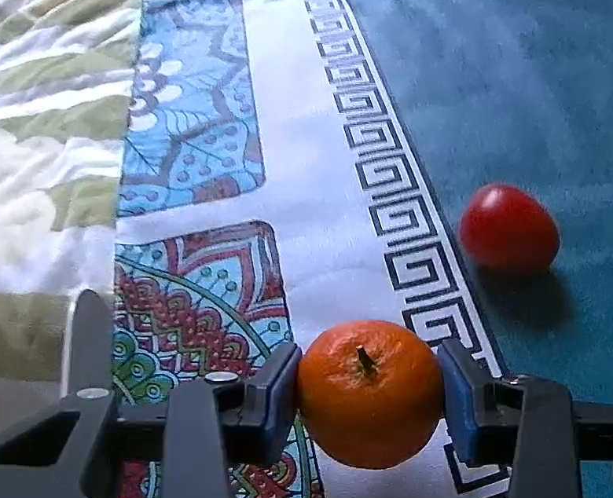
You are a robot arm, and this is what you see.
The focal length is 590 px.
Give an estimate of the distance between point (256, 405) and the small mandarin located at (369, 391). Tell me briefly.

That's roughly 0.03 meters.

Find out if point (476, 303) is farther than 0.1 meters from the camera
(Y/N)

Y

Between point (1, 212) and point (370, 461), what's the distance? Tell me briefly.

They're about 0.54 meters apart.

